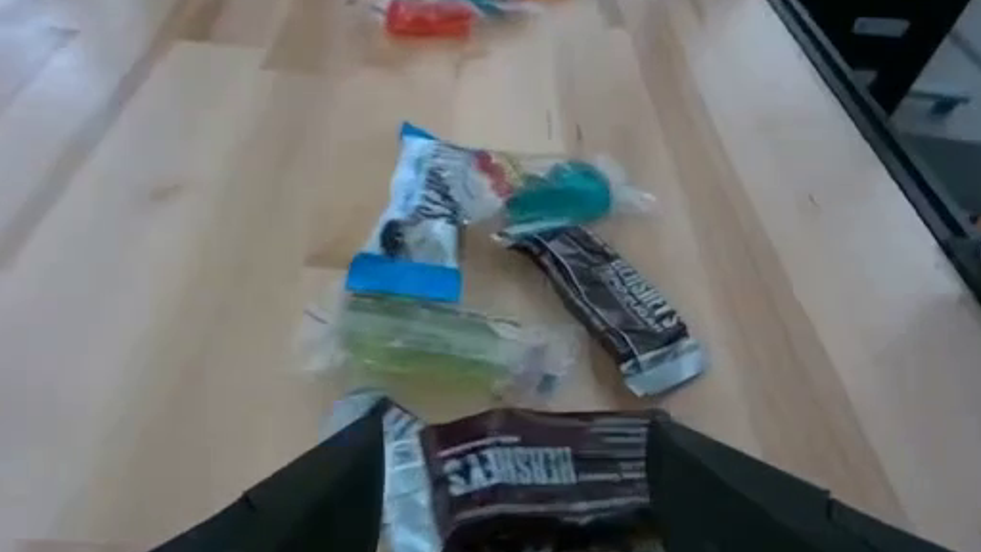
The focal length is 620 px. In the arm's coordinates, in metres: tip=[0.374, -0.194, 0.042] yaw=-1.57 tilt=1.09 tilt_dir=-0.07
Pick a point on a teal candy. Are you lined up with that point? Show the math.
Teal candy: pixel (564, 198)
Spot straight below the gripper: (492, 518)
Error right in the picture ≈ 0.030 m
Error up in the picture ≈ 0.123 m
Picture right, in the arm's axes = (cos(yaw), sin(yaw)) = (cos(-1.57), sin(-1.57)) = (0.001, -1.000)
Picture up, in the arm's axes = (-sin(yaw), cos(yaw)) = (1.000, 0.001)
Move = error right × picture right + error up × picture up = 0.030 × (0.001, -1.000) + 0.123 × (1.000, 0.001) = (0.123, -0.030) m
New position = tip + move = (0.374, -0.194) + (0.123, -0.030) = (0.497, -0.224) m
Length of the move = √(0.123² + (-0.030)²) = 0.127 m
Lined up (within 0.02 m)? 0.127 ≥ 0.02, so no
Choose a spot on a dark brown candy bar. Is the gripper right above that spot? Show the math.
Dark brown candy bar: pixel (615, 303)
Spot straight below the gripper: (492, 518)
Error right in the picture ≈ 0.039 m
Error up in the picture ≈ 0.072 m
Picture right, in the arm's axes = (cos(yaw), sin(yaw)) = (cos(-1.57), sin(-1.57)) = (0.001, -1.000)
Picture up, in the arm's axes = (-sin(yaw), cos(yaw)) = (1.000, 0.001)
Move = error right × picture right + error up × picture up = 0.039 × (0.001, -1.000) + 0.072 × (1.000, 0.001) = (0.072, -0.039) m
New position = tip + move = (0.374, -0.194) + (0.072, -0.039) = (0.446, -0.233) m
Length of the move = √(0.072² + (-0.039)²) = 0.082 m
Lined up (within 0.02 m)? 0.082 ≥ 0.02, so no
